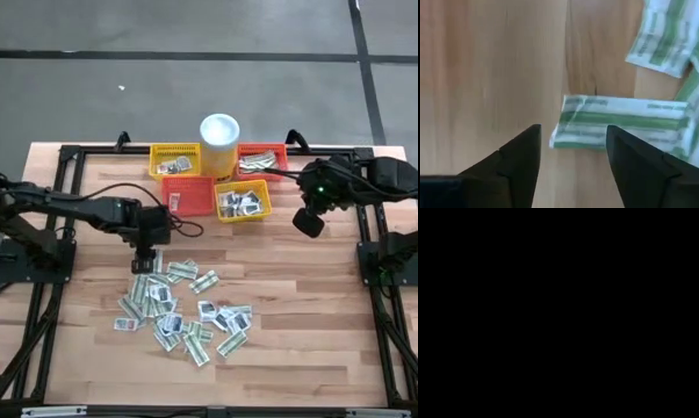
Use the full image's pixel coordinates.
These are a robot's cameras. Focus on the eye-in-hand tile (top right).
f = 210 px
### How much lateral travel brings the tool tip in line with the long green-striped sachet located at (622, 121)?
0.03 m right

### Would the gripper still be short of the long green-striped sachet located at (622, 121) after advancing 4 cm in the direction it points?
nope

